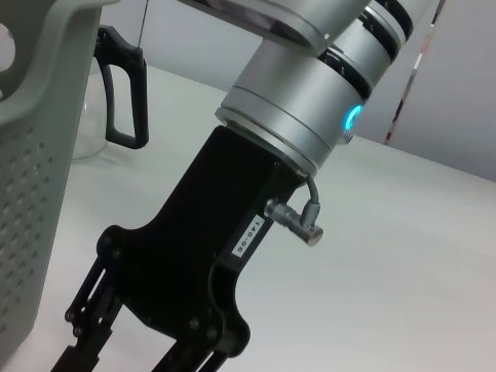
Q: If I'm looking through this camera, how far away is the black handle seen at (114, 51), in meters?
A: Approximately 0.541 m.
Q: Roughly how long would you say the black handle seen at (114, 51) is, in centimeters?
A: close to 10.8 cm
